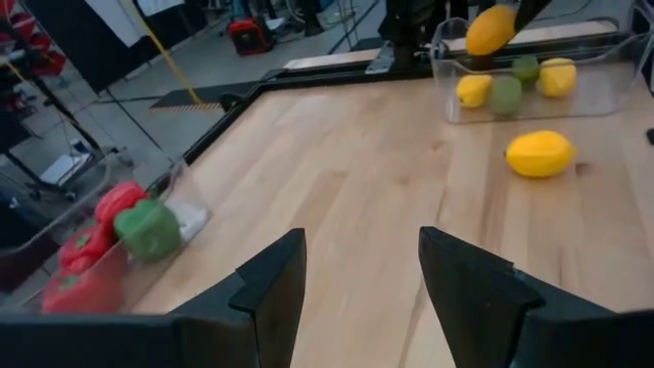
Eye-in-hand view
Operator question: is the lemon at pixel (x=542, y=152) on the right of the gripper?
Yes.

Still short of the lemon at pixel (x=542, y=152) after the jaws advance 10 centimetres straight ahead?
Yes.

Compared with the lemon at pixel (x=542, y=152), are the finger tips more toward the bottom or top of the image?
Bottom.

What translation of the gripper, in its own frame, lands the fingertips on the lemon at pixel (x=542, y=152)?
Right: 22.6 centimetres, down: 3.4 centimetres, forward: 26.3 centimetres.

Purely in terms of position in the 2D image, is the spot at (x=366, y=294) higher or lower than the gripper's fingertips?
Lower.

